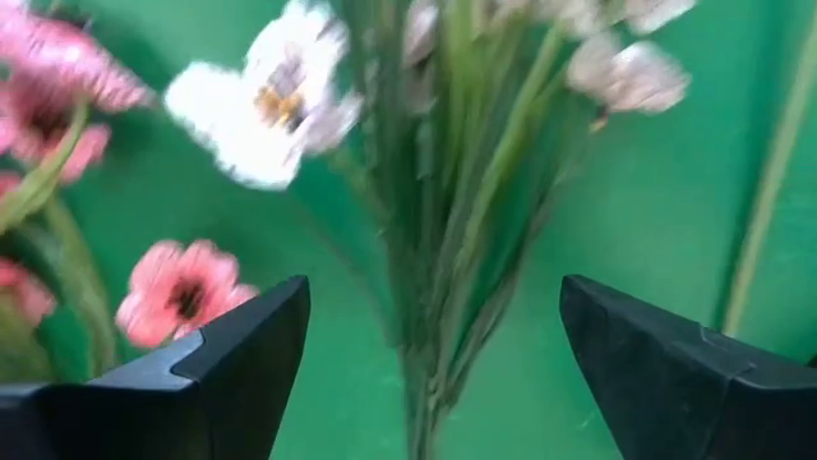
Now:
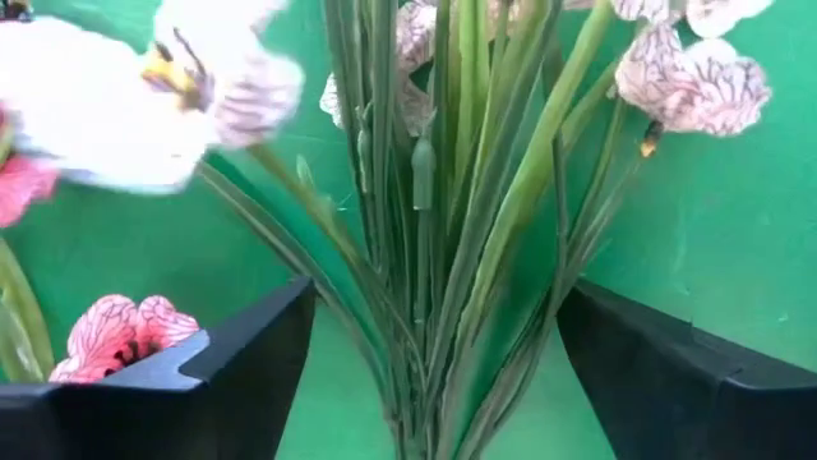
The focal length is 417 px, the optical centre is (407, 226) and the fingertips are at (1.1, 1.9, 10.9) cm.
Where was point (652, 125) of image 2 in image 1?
[601, 107]
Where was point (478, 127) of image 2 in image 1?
[467, 108]
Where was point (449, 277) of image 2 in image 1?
[446, 229]
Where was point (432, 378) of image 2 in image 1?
[433, 307]
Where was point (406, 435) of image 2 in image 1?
[411, 353]
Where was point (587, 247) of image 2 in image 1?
[553, 197]
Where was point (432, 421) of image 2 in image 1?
[433, 341]
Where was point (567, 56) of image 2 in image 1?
[533, 63]
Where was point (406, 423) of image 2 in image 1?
[412, 343]
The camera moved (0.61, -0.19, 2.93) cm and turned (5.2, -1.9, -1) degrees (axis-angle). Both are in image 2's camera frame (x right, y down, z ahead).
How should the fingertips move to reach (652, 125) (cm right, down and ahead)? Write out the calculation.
Same point in image 1: (601, 107)
Lens distortion: small
Without the rotation = (601, 107) rotated by (-5.2, 1.9, 1) degrees = (615, 149)
Parallax in x = 615 − 652 = -37 px
Pixels from centre = 615 − 407 = 208 px
Depth = (focal length × move right − pixels from centre × move ahead) ÷ parallax = (417 × 0.61 − 208 × 2.93) ÷ (-37) = (254.37 − 609.44) ÷ (-37) = -355.07 ÷ (-37) = 9.6 cm
Right of the camera = (x − centre x) × depth ÷ focal length = (652 − 407) × 9.6 ÷ 417 = 5.6 cm
Down from the camera = (y − centre y) × depth ÷ focal length = (125 − 226) × 9.6 ÷ 417 = -2.3 cm
Offset = (right, down, depth) − fingertips = (5.6, -2.3, 9.6) − (1.1, 1.9, 10.9) = (4.5, -4.2, -1.3) cm
Between the fingers? no
